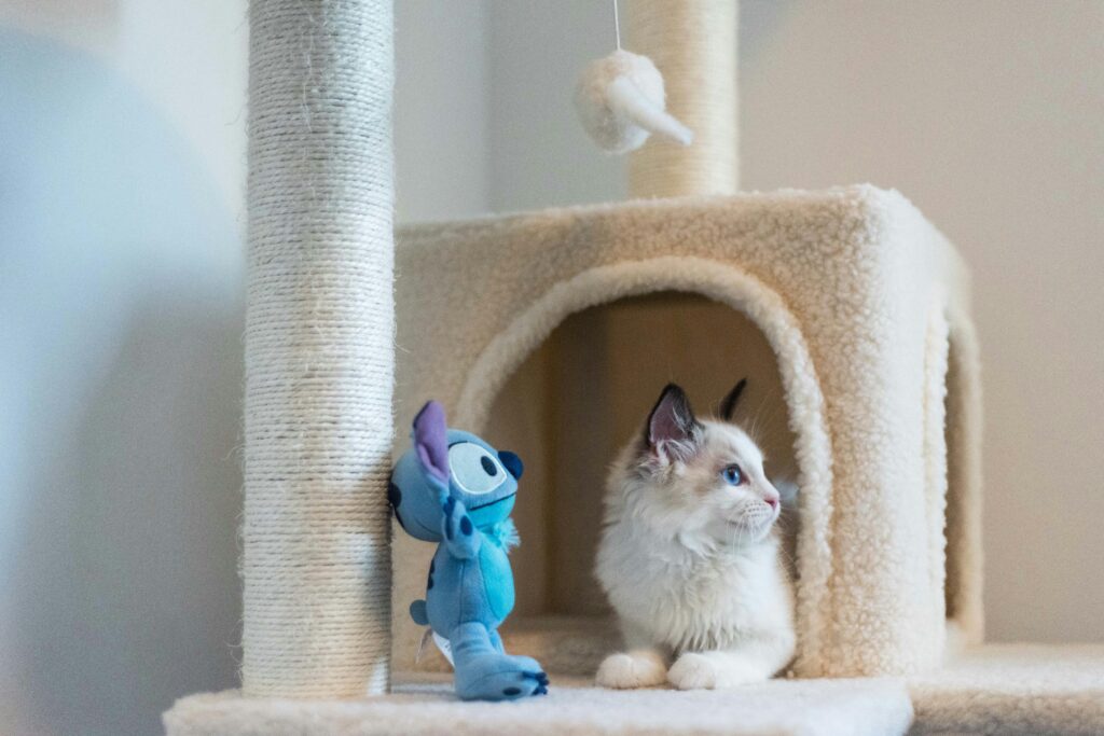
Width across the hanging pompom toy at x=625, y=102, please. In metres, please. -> 0.058 m
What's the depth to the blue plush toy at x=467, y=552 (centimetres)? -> 103.1 cm
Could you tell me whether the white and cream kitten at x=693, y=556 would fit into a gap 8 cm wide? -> Nope
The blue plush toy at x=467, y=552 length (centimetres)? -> 17.0 cm
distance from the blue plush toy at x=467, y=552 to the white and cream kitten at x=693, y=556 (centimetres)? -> 21.5 cm
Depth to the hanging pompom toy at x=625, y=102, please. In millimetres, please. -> 1119 mm
